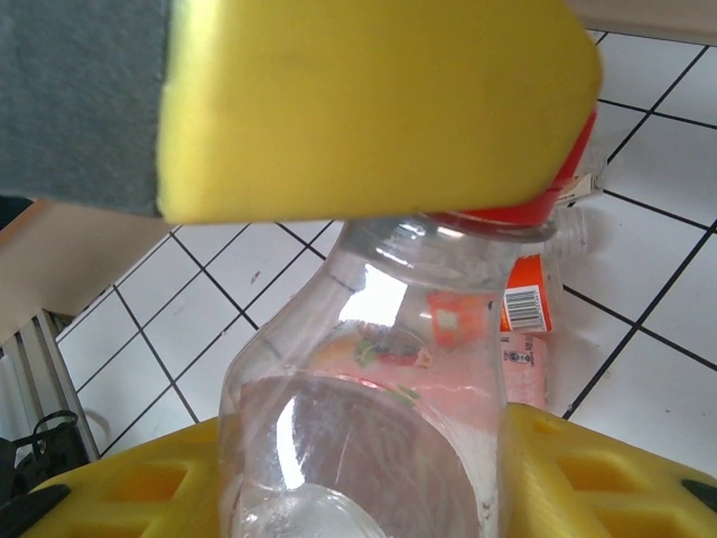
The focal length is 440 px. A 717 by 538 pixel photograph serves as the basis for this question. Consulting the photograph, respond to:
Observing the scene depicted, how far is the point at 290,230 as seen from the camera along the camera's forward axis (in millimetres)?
511

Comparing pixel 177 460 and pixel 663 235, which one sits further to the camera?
pixel 663 235

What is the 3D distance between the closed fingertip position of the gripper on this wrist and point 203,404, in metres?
0.378

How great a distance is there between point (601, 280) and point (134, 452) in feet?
1.176

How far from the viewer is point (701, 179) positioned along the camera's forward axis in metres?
0.361

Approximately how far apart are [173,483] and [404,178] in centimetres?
6.1

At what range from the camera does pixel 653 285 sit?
331 mm

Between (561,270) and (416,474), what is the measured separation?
33.8 centimetres

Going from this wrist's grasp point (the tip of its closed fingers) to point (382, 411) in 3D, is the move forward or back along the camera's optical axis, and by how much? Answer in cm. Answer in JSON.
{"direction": "back", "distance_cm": 2.2}

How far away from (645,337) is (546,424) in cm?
29.0

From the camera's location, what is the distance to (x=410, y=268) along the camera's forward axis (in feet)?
0.253

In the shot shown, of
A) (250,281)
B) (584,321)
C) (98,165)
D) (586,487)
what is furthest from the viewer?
(250,281)

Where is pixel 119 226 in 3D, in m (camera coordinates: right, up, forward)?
(-0.341, 0.067, 0.628)

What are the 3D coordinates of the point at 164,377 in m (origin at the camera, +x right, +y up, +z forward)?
(-0.204, -0.109, 0.463)

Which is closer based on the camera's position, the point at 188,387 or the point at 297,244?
the point at 188,387

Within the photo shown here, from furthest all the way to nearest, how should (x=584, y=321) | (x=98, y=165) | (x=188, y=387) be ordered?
(x=188, y=387) > (x=584, y=321) > (x=98, y=165)

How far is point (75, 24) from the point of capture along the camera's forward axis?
0.036m

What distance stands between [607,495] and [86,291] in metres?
0.725

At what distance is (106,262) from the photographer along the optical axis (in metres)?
0.641

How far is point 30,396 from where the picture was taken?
0.526 m

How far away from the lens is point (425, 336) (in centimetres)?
7.8

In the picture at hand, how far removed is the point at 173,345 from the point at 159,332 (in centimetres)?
3.3

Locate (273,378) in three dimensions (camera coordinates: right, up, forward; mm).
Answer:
(-14, -18, 75)

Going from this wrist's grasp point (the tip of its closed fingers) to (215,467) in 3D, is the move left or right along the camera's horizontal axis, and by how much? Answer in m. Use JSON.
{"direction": "left", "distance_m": 0.024}

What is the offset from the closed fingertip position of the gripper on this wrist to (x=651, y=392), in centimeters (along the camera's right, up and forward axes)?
(19.5, -4.6, 20.2)

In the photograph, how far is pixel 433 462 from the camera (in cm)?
7.0

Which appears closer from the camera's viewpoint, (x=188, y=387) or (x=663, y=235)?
(x=663, y=235)
